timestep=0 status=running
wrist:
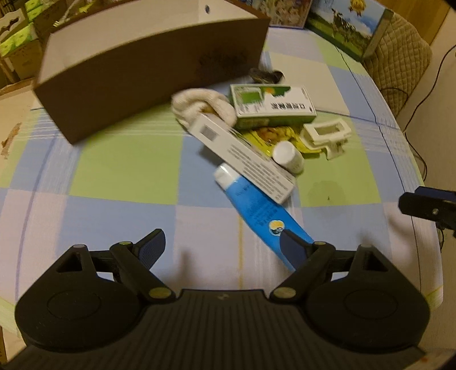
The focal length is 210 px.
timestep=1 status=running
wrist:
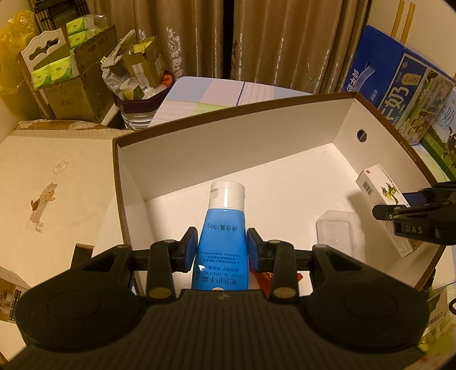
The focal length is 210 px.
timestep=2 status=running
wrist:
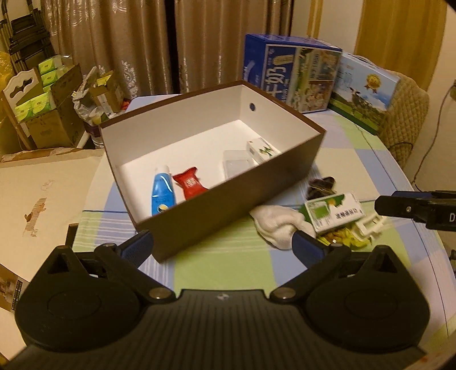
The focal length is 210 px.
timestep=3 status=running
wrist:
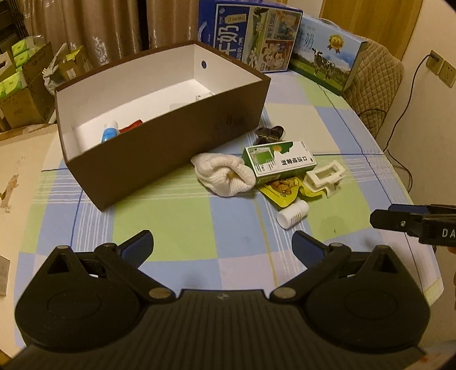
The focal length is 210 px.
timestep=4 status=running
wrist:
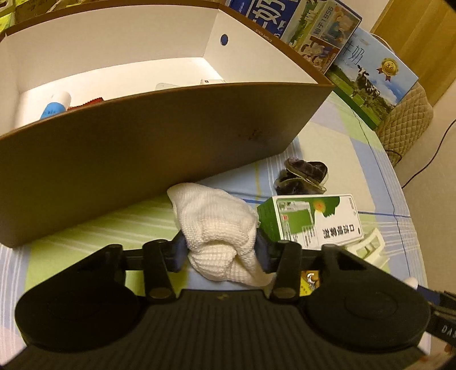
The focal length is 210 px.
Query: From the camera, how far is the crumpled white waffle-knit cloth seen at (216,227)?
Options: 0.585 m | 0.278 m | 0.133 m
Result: 0.133 m
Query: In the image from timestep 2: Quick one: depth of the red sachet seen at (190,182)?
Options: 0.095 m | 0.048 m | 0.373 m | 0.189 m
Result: 0.373 m
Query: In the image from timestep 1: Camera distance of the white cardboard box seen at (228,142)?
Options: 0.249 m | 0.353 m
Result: 0.249 m
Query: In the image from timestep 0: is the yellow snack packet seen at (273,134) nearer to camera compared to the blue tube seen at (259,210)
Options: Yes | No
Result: No
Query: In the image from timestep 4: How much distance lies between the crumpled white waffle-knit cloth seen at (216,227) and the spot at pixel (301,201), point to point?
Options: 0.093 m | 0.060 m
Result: 0.093 m
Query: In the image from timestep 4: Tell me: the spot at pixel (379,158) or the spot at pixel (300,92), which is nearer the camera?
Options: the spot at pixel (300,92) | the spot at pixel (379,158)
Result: the spot at pixel (300,92)
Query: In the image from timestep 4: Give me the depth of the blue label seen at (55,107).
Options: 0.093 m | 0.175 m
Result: 0.175 m
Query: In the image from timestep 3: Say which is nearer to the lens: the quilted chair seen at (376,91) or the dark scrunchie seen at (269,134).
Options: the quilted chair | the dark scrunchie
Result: the dark scrunchie
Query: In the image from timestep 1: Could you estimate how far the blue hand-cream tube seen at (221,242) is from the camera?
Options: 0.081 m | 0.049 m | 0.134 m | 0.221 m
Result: 0.134 m
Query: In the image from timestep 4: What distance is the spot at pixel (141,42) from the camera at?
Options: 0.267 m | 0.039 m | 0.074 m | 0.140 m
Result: 0.267 m
